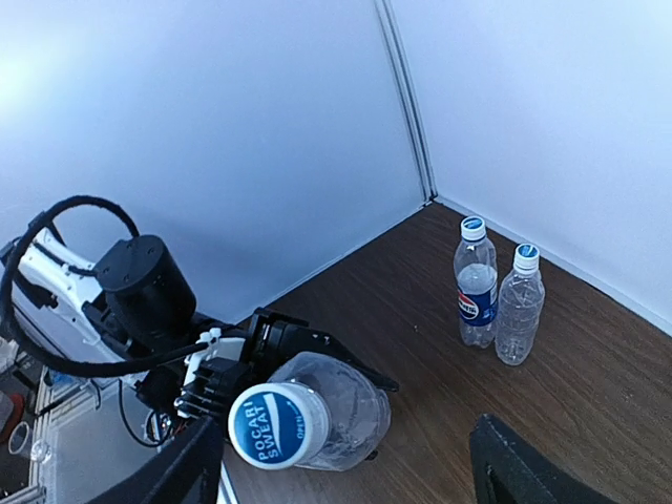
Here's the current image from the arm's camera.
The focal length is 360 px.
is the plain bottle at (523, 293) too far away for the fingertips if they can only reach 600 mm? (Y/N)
N
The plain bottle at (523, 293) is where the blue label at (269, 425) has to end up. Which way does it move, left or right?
Right
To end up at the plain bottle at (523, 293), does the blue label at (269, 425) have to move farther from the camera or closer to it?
Farther
